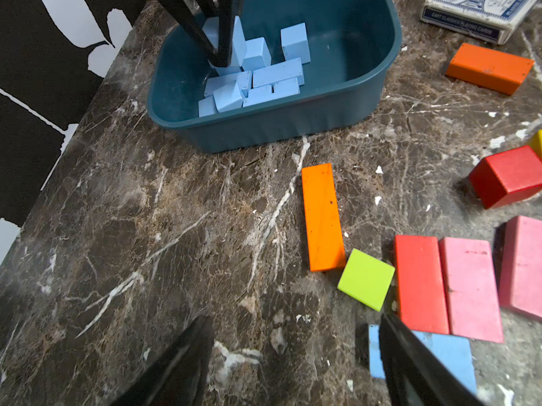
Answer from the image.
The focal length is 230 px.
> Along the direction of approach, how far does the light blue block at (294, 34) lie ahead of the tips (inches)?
The light blue block at (294, 34): 10.2 in.
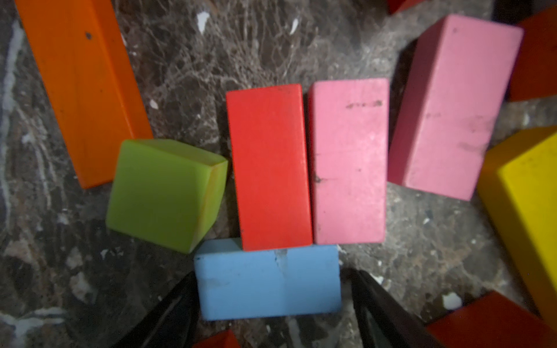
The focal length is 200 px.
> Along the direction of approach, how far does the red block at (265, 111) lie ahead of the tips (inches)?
The red block at (265, 111): 0.5 in.
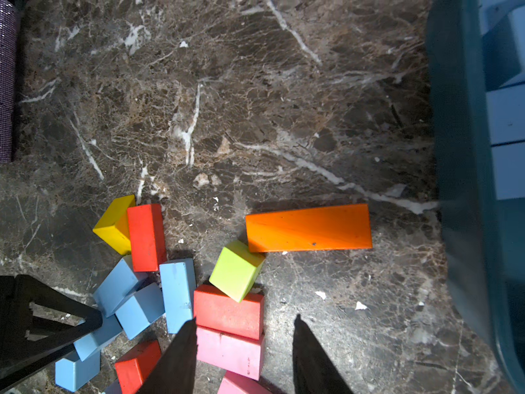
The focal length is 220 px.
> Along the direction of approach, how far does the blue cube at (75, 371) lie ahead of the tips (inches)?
The blue cube at (75, 371): 2.6 in.
